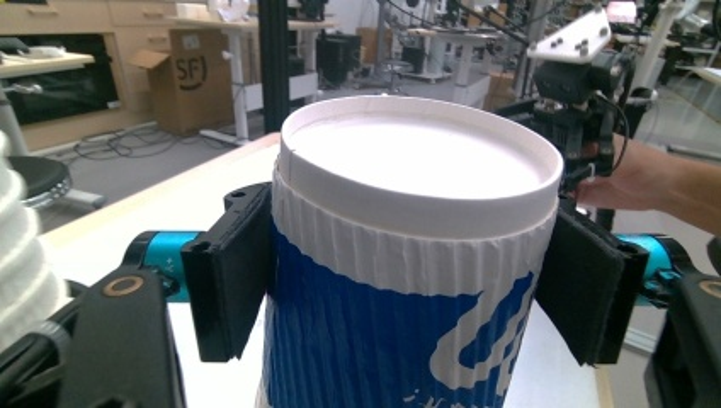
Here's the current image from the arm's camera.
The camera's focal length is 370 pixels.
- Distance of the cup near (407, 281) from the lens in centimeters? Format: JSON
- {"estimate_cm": 6.8}
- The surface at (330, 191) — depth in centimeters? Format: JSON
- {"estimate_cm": 6.8}
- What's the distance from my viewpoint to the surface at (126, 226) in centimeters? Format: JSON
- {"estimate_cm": 41.7}
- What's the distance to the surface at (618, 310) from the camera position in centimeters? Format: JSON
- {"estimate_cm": 7.4}
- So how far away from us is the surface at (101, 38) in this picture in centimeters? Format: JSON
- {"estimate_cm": 223.9}
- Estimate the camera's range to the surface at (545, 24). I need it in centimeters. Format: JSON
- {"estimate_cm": 154.1}
